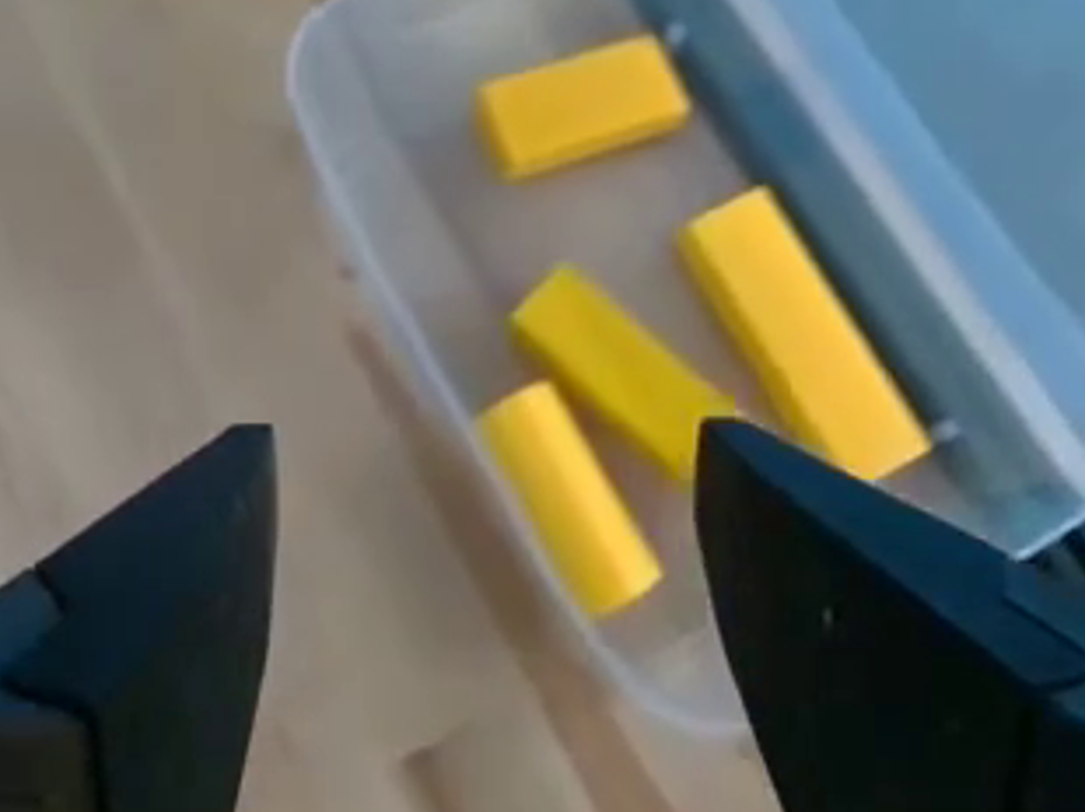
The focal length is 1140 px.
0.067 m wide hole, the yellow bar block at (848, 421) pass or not yes
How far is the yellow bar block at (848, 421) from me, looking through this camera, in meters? 0.322 m
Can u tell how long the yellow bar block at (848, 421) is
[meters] 0.089 m
